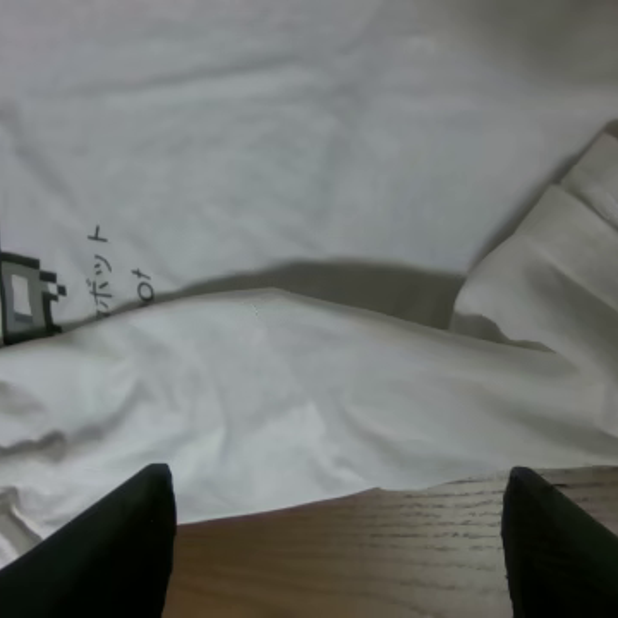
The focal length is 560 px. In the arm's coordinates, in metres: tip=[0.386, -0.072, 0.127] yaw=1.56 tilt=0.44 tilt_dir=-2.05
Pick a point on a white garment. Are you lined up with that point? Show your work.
White garment: pixel (304, 146)
Where the gripper would land: (478, 321)
Offset right in the image ≈ -0.076 m
Offset up in the image ≈ 0.067 m
Image right, in the arm's axes = (cos(yaw), sin(yaw)) = (cos(1.56), sin(1.56)) = (0.011, 1.000)
Image up, in the arm's axes = (-sin(yaw), cos(yaw)) = (-1.000, 0.011)
Move = offset right × image right + offset up × image up = -0.076 × (0.011, 1.000) + 0.067 × (-1.000, 0.011) = (-0.068, -0.075) m
New position = tip + move = (0.386, -0.072) + (-0.068, -0.075) = (0.318, -0.147) m
Distance to move = √((-0.068)² + (-0.075)²) = 0.101 m
Lined up (within 0.02 m)? 0.101 ≥ 0.02, so no
